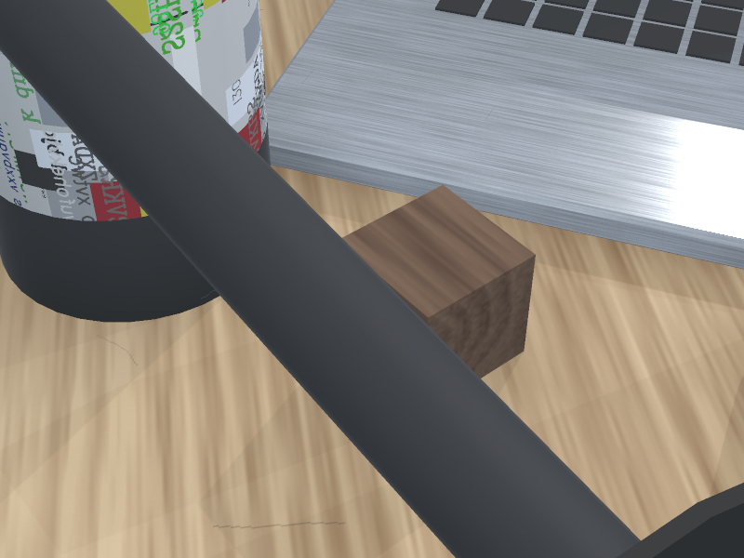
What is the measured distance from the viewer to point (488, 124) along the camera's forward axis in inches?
16.48

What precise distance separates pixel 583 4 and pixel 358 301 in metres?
0.308

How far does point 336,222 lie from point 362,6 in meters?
0.113

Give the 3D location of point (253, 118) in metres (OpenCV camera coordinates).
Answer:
(-0.034, -0.046, 0.353)

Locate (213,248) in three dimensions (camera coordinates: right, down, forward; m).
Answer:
(-0.027, -0.005, 0.206)

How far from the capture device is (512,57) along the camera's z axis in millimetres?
448

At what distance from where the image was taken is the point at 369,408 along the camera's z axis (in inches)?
7.46

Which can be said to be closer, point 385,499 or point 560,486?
point 560,486

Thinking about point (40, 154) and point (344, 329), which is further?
point (40, 154)

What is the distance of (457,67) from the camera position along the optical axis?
1.454ft

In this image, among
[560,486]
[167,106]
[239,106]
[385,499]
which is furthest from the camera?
[239,106]

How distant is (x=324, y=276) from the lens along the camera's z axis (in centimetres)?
19.8

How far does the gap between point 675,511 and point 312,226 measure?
0.520 feet

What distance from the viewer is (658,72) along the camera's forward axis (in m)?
0.441

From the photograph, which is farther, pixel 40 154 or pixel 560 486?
pixel 40 154

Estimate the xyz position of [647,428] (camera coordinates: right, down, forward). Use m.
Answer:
(0.075, 0.041, 0.338)

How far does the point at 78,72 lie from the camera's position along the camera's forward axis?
0.224m

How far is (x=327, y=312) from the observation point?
0.195m

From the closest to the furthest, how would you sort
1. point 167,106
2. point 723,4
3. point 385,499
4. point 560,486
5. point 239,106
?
point 560,486 → point 167,106 → point 385,499 → point 239,106 → point 723,4

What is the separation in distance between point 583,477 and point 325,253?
0.151m

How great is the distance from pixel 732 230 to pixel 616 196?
0.122ft

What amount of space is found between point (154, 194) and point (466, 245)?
13.7 centimetres

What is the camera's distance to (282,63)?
18.36 inches
